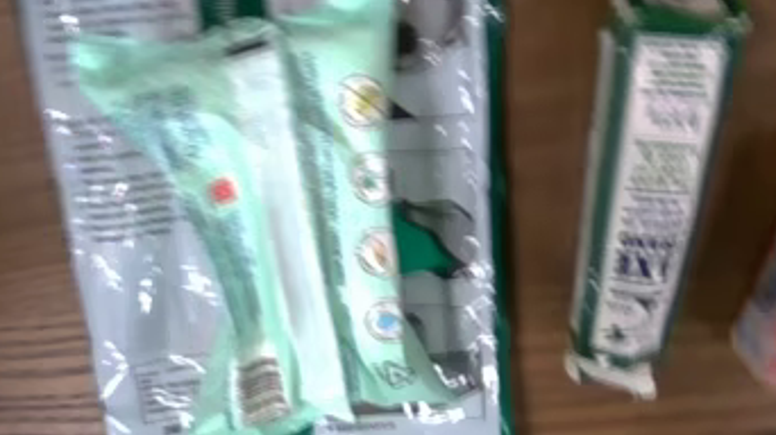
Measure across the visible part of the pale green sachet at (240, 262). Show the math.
Physical span ~ 10.9 cm
Edge pixels: (175, 44), (291, 432)
Span in pixels = sqrt((291 - 175)**2 + (432 - 44)**2) = 405 px
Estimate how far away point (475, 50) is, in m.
0.202
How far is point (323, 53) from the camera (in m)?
0.178
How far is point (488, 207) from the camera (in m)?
0.215
